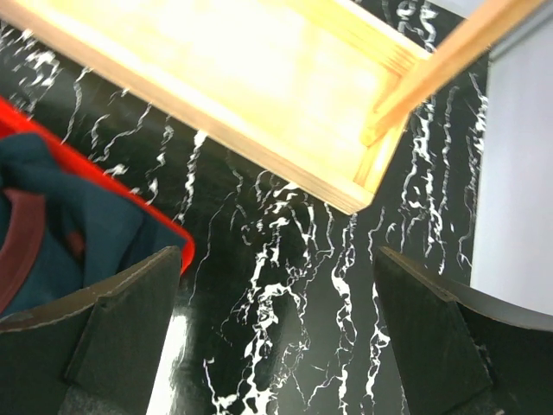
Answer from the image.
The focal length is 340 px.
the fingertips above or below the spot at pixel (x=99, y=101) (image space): below
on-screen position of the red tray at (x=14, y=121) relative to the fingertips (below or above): above
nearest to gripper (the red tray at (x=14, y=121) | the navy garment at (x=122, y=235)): the navy garment
